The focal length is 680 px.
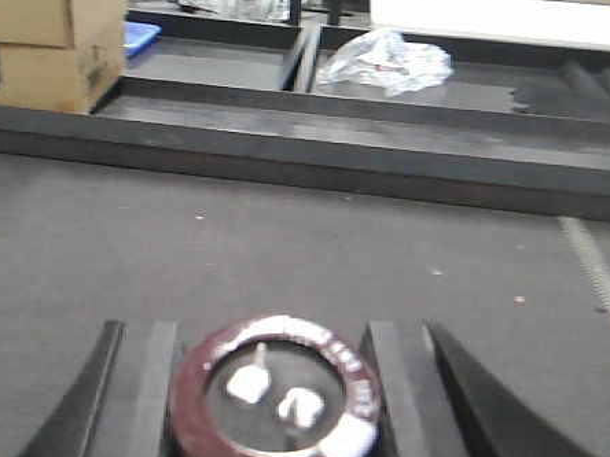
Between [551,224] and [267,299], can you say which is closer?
[267,299]

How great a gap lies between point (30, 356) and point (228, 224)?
307 millimetres

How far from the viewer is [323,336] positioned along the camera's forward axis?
10.5 centimetres

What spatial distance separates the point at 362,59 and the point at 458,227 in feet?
2.787

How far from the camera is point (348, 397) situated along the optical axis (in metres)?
0.097

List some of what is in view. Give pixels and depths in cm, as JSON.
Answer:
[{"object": "cylindrical capacitor", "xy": [276, 409], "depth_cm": 9.5}, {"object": "crumpled plastic bag", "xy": [383, 59], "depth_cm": 163.8}]

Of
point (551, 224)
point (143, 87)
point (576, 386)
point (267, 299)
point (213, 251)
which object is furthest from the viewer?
point (143, 87)

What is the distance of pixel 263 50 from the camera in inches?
71.99

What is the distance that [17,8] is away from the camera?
901 mm

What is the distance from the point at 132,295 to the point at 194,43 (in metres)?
1.274

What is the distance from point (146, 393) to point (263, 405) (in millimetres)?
17

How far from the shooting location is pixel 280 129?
113.2cm

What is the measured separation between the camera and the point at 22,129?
37.78 inches

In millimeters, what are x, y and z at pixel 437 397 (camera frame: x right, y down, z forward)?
(19, 24, 99)

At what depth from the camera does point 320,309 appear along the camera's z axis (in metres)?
0.737

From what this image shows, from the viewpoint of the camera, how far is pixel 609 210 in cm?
95.0

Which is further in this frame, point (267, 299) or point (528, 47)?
point (528, 47)

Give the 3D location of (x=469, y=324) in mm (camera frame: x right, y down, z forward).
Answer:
(174, 102, 740)
